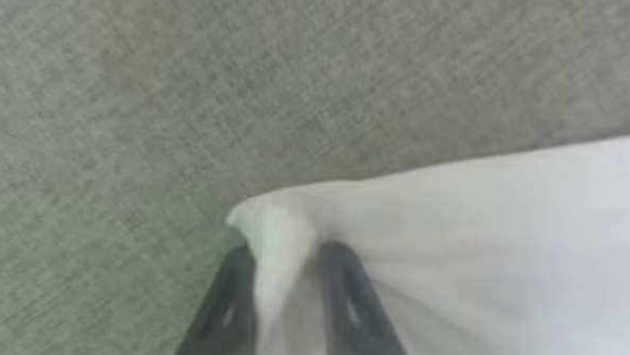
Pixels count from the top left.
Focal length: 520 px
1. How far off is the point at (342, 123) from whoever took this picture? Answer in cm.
8.6 cm.
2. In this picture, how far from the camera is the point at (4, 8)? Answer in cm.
8.4 cm.
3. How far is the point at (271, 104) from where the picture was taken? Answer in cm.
8.6 cm.
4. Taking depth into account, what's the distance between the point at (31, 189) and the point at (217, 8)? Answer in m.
0.042 m.
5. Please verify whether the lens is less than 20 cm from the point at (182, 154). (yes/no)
Yes.
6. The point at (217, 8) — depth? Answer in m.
0.084 m.
